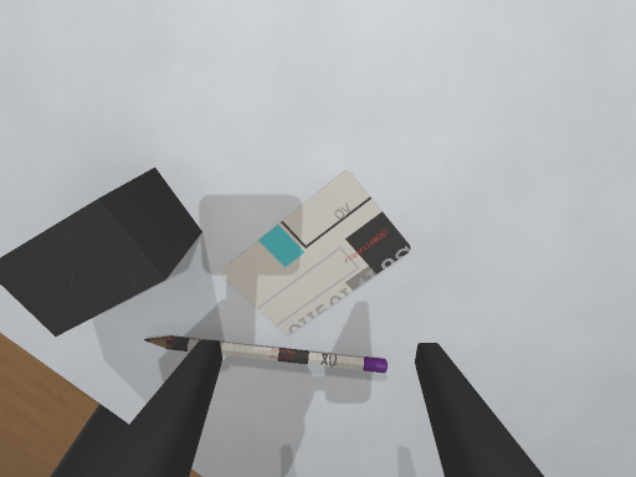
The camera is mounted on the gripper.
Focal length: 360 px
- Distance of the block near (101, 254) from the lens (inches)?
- 5.3 inches
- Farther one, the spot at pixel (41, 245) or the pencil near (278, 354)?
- The pencil near (278, 354)
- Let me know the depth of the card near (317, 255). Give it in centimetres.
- 18.6 centimetres
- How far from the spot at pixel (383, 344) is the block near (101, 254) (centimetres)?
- 15.1 centimetres
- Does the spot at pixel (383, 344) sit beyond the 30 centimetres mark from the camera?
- No
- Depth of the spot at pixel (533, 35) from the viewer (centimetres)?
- 14.5 centimetres
